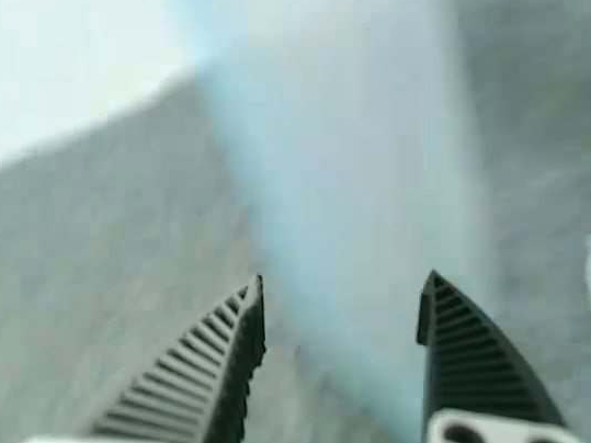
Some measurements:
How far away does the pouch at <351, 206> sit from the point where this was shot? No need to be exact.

The picture puts the pouch at <351, 206> at a depth of 32 cm.

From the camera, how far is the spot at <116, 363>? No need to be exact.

The z-distance from the camera to the spot at <116, 363> is 29 cm.

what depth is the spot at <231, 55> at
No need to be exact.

From the viewpoint of this photo, the spot at <231, 55> is 42 cm away.

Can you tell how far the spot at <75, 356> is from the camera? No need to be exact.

From the viewpoint of this photo, the spot at <75, 356> is 30 cm away.

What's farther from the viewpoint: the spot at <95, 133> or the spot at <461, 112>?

Of the spot at <95, 133> and the spot at <461, 112>, the more remote from the camera is the spot at <95, 133>.

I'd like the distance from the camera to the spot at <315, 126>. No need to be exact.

From where the picture was taken, the spot at <315, 126> is about 37 cm away.

